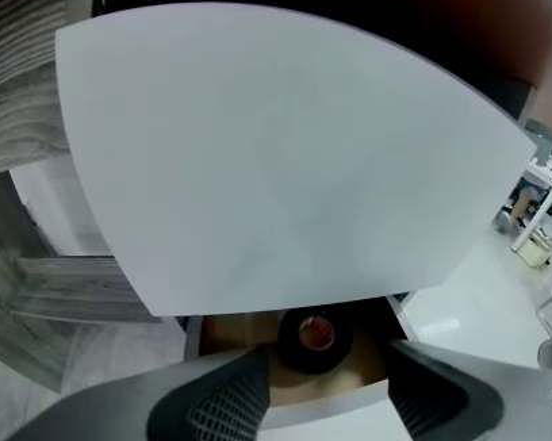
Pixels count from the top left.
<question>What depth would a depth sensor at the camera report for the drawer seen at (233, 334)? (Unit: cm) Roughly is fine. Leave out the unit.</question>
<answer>20</answer>
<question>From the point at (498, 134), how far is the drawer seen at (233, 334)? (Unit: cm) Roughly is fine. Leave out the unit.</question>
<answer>25</answer>
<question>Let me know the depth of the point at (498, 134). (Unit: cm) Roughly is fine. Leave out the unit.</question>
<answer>5</answer>
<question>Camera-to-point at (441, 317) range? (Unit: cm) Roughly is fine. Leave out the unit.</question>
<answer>56</answer>
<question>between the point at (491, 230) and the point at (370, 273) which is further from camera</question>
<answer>point at (491, 230)</answer>
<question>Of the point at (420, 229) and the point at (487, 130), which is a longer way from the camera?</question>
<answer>point at (420, 229)</answer>
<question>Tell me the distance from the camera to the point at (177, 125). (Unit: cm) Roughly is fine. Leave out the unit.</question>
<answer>5</answer>
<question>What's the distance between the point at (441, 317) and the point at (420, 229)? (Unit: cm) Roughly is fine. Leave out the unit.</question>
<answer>83</answer>
